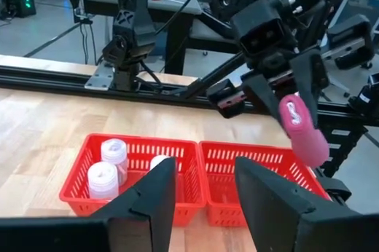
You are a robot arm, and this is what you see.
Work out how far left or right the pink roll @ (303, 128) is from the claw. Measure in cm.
It comes to 9.5 cm right.
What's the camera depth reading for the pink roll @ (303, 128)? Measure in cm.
Estimated at 20.7 cm.
